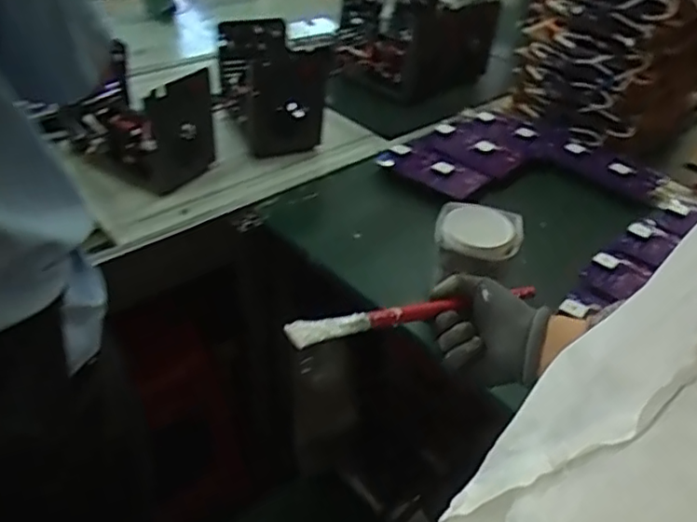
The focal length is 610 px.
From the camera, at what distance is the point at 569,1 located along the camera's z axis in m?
1.221

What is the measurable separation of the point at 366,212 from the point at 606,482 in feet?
3.021

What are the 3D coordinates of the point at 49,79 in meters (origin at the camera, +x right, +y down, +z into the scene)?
(-0.317, -0.192, 0.644)

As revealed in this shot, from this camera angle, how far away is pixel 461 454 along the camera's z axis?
133.0 cm

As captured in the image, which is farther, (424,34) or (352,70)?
(424,34)

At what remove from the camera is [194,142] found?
107.6cm

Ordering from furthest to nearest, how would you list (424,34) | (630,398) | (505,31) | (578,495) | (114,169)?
1. (505,31)
2. (424,34)
3. (114,169)
4. (630,398)
5. (578,495)

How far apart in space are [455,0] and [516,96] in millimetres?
450

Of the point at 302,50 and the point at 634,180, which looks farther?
the point at 302,50

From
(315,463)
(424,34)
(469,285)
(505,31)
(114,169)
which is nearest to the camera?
(469,285)

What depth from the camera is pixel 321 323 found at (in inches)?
18.57

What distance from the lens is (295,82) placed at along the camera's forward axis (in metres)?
1.201

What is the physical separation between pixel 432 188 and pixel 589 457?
907 mm

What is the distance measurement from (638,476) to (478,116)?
1.239 metres

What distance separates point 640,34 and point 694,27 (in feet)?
0.332

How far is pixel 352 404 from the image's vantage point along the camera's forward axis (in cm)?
133.4

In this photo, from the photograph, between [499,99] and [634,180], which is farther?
[499,99]

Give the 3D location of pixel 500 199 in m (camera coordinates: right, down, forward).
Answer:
(0.281, -0.114, 1.121)

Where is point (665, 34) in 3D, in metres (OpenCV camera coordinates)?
(0.601, -0.428, 1.151)

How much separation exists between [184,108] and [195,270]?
267 millimetres

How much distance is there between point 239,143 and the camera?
1127 millimetres

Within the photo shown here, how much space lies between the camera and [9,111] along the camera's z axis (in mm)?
459

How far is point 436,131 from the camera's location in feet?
4.206
